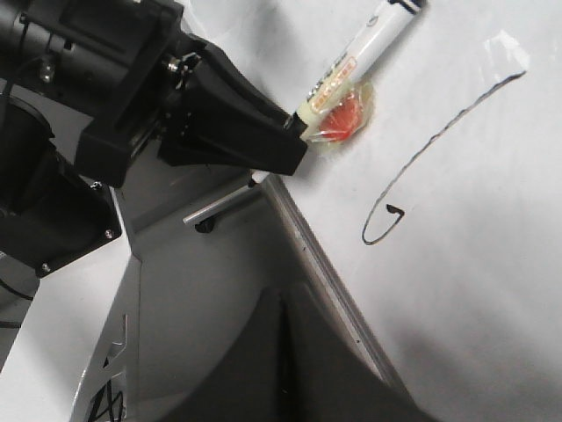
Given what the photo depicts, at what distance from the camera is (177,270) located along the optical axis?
1.395 m

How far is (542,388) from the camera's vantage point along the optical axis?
166 millimetres

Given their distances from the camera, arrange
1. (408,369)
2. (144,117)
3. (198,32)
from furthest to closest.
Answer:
(198,32)
(408,369)
(144,117)

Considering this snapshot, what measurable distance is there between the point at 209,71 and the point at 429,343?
168 mm

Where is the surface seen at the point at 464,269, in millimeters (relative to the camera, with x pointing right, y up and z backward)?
(79, -30, -191)

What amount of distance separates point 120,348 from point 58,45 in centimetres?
37.9

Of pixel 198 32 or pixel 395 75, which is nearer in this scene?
pixel 395 75

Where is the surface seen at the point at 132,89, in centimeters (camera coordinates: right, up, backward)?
(-6.3, 4.7, -18.0)

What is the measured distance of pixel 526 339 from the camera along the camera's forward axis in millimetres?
170

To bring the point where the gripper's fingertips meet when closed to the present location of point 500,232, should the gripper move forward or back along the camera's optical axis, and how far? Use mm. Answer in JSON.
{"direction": "forward", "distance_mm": 60}

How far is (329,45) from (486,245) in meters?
0.149

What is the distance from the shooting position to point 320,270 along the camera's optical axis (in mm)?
265

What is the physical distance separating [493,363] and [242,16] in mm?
302

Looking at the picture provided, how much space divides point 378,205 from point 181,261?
1248 millimetres

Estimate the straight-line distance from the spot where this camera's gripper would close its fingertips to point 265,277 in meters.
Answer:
1.146

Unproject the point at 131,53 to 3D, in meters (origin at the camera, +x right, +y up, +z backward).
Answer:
(-0.069, 0.067, -0.195)

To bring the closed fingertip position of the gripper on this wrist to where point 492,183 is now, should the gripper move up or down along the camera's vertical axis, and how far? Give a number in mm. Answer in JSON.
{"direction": "up", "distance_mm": 40}

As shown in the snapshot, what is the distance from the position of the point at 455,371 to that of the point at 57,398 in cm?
40.9

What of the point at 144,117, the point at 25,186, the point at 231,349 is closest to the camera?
the point at 231,349

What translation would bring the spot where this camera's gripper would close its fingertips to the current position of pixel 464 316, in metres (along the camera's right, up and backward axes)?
(0.079, -0.019, -0.074)

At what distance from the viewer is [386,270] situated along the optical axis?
0.226 m

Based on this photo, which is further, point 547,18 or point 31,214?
point 31,214

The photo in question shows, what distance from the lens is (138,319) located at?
483 millimetres

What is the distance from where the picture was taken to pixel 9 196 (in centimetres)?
35.8

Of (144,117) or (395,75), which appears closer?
(144,117)

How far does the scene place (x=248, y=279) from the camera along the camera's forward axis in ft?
4.175

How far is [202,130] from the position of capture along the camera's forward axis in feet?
0.727
